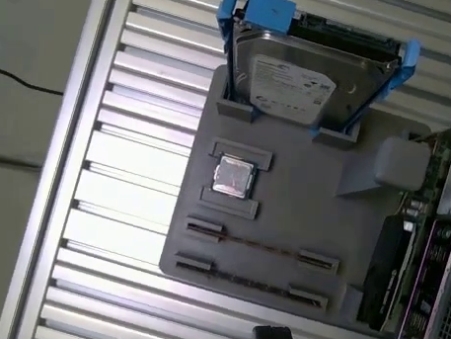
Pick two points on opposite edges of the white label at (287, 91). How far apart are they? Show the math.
Actual size: about 5.9 cm
Edge pixels: (252, 79), (325, 104)
Size in the image = sqrt((325 - 252)^2 + (104 - 79)^2) = 77 px
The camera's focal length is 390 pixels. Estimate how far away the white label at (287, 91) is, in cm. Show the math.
Distance = focal length * actual size / size in the image = 390 * 5.9 / 77 = 29.9 cm
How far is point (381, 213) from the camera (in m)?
0.371
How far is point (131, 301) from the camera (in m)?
0.376
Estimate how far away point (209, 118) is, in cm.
36.8
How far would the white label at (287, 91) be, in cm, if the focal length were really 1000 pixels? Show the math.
Distance = focal length * actual size / size in the image = 1000 * 5.9 / 77 = 76.6 cm
